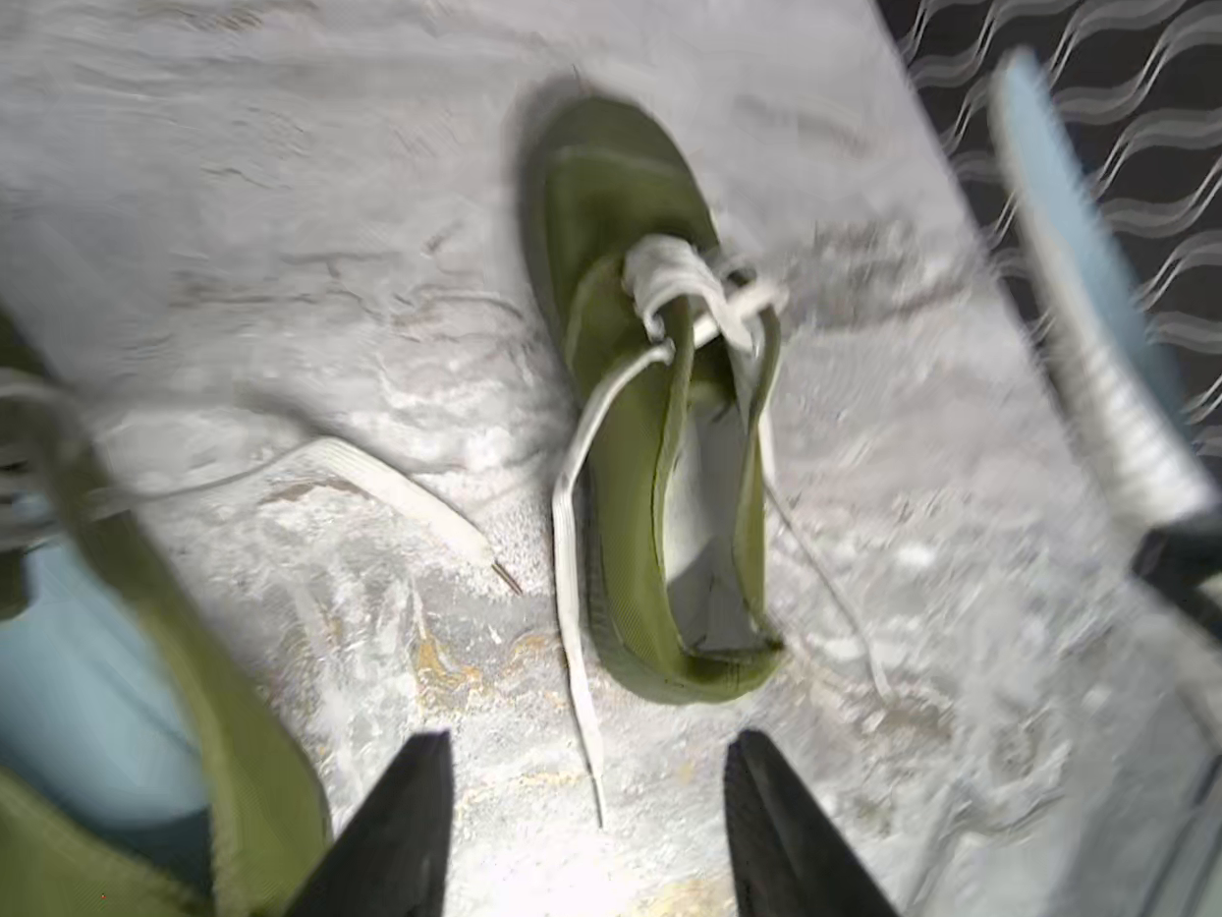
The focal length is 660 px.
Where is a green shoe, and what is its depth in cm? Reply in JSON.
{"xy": [671, 356], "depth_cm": 24.1}
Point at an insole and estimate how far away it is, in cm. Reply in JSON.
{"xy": [49, 692], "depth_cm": 19.4}
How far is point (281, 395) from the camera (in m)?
0.253
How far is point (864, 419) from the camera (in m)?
0.389
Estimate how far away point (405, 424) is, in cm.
27.1
